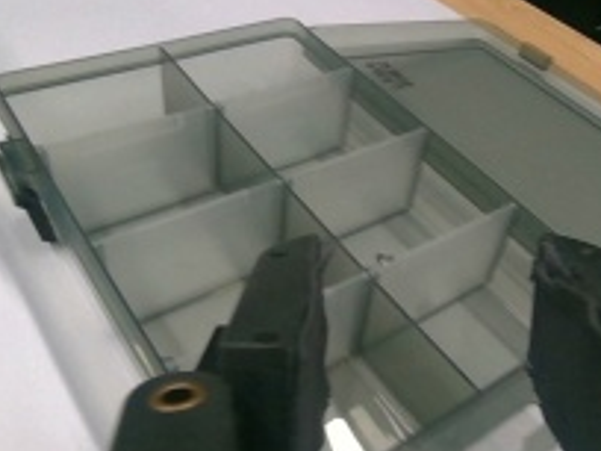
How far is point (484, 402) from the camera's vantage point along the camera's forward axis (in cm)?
15.8

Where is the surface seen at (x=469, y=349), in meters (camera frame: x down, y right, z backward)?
(0.044, 0.060, -0.220)

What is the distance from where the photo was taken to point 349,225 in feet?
0.832

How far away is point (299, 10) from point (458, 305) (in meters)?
0.236

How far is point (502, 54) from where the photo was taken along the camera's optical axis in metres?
0.367

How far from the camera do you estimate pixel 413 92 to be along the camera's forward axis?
0.313m

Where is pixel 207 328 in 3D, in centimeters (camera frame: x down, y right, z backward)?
(3.5, -3.1, -22.1)

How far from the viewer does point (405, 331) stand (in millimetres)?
179

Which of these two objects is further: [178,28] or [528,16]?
[528,16]

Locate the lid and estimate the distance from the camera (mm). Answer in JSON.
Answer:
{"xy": [575, 142], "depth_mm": 307}

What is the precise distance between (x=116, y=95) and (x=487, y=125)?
170mm

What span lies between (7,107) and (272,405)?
197 millimetres

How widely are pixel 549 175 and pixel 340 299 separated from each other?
152mm

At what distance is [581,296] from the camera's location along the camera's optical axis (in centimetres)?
7.9

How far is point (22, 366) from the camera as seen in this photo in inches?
8.22

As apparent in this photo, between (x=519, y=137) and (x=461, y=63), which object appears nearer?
(x=519, y=137)

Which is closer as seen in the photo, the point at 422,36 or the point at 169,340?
the point at 169,340

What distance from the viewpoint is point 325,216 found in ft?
0.792
